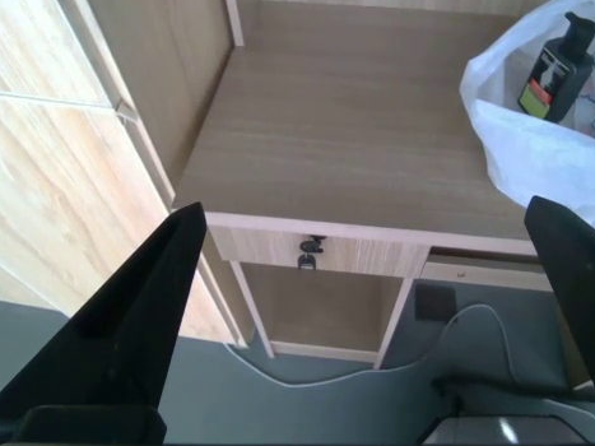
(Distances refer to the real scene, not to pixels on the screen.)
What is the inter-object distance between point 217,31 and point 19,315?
1.08 metres

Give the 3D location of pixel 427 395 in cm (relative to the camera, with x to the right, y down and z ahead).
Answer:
(32.5, 43.4, 103.4)

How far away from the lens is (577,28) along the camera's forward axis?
477 millimetres

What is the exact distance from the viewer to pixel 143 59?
18.67 inches

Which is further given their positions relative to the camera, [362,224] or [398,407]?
[398,407]

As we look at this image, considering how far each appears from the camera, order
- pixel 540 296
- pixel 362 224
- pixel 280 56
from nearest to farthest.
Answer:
pixel 362 224 → pixel 280 56 → pixel 540 296

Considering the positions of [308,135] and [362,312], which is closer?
[308,135]

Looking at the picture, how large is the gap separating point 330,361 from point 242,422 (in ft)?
0.86

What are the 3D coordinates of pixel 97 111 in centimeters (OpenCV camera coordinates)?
(-21.0, -11.7, 46.0)

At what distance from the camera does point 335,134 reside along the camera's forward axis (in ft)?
1.89

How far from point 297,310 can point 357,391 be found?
0.840 feet

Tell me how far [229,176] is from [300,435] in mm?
744

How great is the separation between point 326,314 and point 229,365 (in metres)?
0.29

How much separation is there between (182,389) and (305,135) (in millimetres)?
803

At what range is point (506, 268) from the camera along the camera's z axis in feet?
1.85

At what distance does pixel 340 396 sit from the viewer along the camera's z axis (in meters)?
1.05

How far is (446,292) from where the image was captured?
119.5cm

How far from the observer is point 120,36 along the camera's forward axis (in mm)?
428

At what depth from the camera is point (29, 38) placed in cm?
40.0

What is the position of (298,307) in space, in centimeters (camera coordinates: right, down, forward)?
(0.3, 21.4, 106.5)

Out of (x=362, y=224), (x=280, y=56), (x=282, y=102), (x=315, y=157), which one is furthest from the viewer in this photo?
(x=280, y=56)

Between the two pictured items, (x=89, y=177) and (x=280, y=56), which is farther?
(x=280, y=56)

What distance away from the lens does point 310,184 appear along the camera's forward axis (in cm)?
52.6
